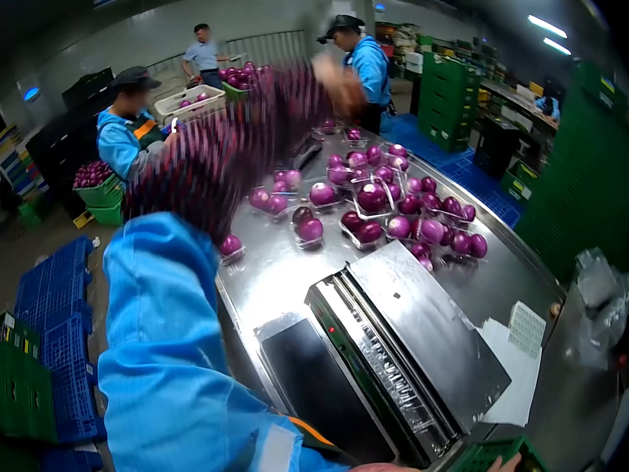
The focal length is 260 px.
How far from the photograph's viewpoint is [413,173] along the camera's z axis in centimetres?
122.4

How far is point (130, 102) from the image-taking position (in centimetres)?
95.5

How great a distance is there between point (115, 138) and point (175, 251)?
47.78 inches

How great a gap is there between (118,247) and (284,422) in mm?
189

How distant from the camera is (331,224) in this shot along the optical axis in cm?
99.9

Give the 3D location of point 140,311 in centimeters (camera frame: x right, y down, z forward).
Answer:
(-12.0, 5.3, 14.5)

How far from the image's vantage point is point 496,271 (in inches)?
30.49

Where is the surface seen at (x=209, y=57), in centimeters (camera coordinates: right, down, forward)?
(-151.5, -290.2, 316.2)

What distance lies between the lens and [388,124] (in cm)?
155.7

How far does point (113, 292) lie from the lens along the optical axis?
145mm

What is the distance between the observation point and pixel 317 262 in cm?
87.9

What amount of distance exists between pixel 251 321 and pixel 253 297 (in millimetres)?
90

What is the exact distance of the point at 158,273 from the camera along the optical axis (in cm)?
16.2

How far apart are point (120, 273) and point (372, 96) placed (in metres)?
1.47

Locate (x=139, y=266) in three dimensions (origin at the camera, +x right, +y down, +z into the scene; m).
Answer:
(-0.127, 0.022, 0.158)

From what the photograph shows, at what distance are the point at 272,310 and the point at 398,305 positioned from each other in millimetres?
359

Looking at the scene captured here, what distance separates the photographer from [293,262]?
880mm
